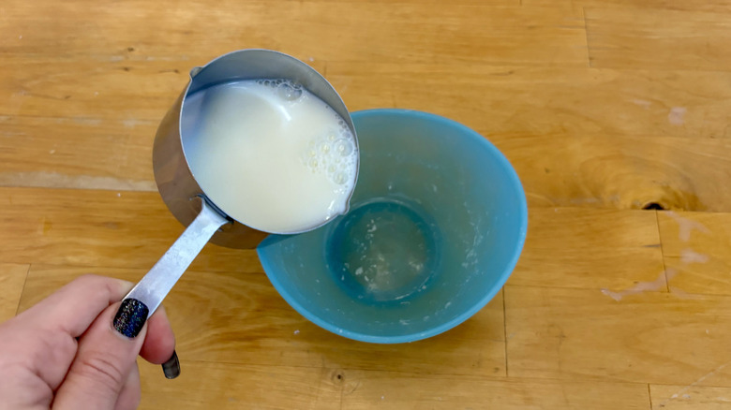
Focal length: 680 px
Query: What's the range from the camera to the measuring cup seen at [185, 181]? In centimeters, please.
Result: ~28.8cm
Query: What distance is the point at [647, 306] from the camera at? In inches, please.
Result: ~15.1in
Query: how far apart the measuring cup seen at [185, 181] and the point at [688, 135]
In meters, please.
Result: ~0.313m
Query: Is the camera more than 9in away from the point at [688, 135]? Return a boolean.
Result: True
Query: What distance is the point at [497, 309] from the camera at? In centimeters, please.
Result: ~38.2cm
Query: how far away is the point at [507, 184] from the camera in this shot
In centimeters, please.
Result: ~34.9cm
